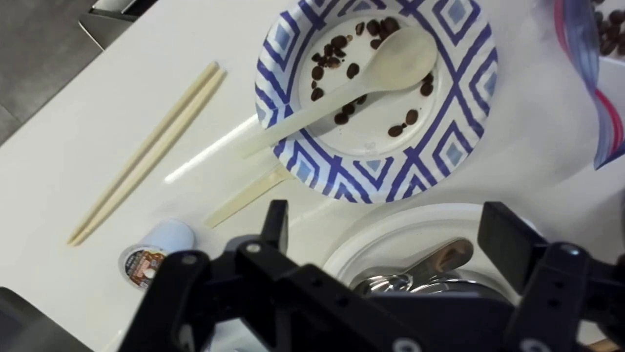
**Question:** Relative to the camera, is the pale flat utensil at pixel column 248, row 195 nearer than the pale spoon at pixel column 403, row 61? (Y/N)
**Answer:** N

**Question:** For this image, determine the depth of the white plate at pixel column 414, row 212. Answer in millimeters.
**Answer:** 278 mm from the camera.

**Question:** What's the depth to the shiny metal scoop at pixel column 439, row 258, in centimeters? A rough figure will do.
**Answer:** The depth is 31 cm.

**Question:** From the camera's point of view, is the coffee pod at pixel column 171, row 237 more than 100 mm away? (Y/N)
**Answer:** Y

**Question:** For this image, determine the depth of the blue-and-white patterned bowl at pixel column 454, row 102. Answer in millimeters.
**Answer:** It's 239 mm away.

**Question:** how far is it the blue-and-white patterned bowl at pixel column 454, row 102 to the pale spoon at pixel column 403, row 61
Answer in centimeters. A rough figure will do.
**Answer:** About 4 cm apart.

